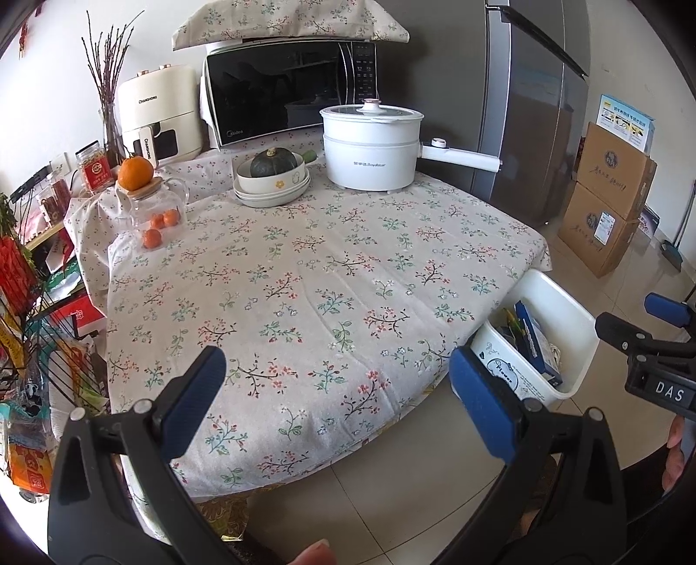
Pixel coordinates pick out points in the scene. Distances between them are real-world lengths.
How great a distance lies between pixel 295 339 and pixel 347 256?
0.541ft

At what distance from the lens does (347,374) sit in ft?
0.860

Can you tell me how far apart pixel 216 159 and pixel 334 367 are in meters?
0.589

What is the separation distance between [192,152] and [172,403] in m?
0.745

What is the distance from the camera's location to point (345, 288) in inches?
14.33

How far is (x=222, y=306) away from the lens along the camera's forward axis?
13.57 inches

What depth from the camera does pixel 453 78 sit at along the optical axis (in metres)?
0.543

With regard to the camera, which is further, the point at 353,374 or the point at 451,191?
the point at 451,191

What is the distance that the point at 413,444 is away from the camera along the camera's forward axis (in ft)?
1.493

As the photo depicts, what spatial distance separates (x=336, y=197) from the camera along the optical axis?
56.6 cm

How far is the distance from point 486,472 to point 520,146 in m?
0.825

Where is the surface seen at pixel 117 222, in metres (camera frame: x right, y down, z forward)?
(-0.593, -0.139, 0.535)

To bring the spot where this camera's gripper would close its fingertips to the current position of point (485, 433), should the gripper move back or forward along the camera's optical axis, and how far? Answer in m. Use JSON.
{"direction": "back", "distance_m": 0.061}

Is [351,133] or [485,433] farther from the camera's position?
[351,133]

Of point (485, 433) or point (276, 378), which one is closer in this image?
point (485, 433)

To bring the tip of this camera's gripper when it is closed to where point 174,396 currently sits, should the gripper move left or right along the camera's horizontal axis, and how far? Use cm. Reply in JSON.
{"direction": "left", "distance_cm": 5.2}

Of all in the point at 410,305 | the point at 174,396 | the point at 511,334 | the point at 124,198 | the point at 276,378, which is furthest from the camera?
the point at 124,198

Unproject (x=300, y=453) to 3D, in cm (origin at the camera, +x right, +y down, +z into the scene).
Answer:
(-3.7, 18.2, 22.5)

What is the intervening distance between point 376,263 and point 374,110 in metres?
0.360

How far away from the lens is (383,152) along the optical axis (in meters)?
0.495

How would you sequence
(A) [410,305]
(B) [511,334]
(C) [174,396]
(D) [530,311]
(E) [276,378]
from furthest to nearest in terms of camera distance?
(D) [530,311] > (B) [511,334] > (A) [410,305] > (E) [276,378] > (C) [174,396]

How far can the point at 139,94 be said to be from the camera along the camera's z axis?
1.366ft

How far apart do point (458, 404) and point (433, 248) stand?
0.366m

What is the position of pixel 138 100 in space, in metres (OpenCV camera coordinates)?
(-0.500, -0.437, 0.424)

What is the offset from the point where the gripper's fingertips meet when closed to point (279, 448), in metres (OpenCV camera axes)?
(-0.055, 0.135, 0.084)

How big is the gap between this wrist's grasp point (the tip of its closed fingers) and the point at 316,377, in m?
0.157

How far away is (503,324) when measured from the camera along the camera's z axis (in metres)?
0.453
